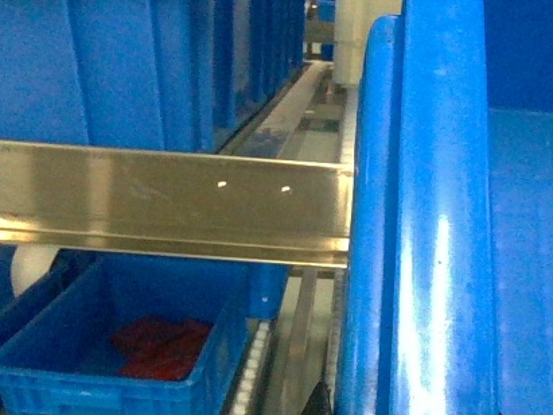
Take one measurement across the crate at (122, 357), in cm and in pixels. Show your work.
Real size ≈ 39.0 cm
Edge pixels: (1, 349), (237, 365)
Apparent size = √((237 - 1)² + (365 - 349)²) = 237 px
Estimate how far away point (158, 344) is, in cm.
109.6
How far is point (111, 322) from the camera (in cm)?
115.3
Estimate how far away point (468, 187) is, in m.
0.09
